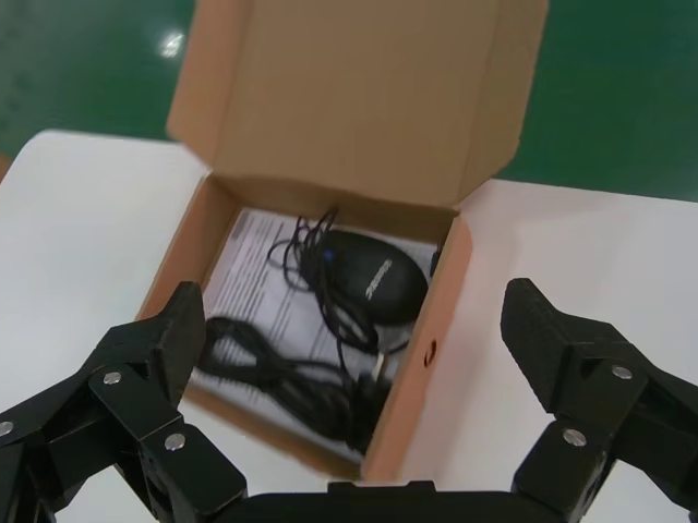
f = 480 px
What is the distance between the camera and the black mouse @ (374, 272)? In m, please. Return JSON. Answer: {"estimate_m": 0.333}
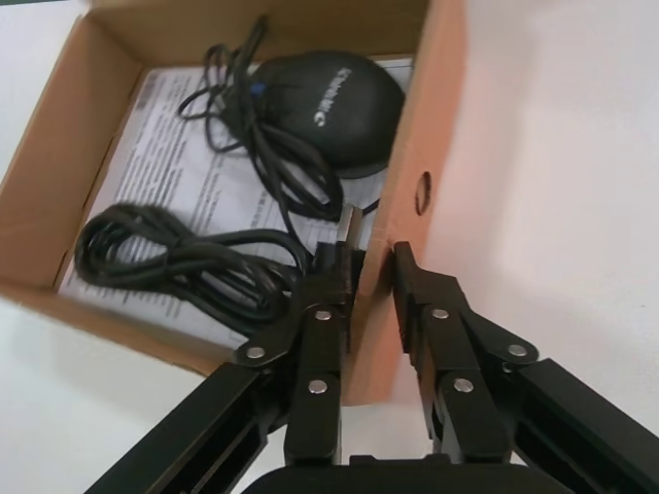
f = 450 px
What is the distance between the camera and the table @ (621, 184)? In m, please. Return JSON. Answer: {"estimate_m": 0.174}
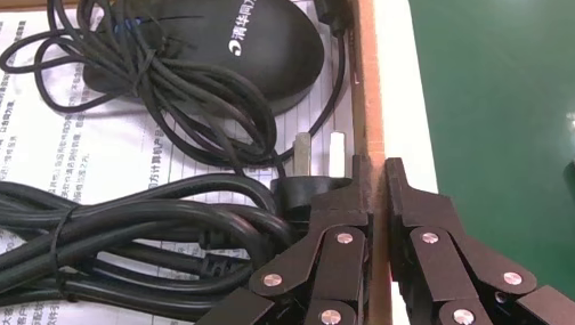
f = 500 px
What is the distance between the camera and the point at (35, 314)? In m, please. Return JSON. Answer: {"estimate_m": 0.198}
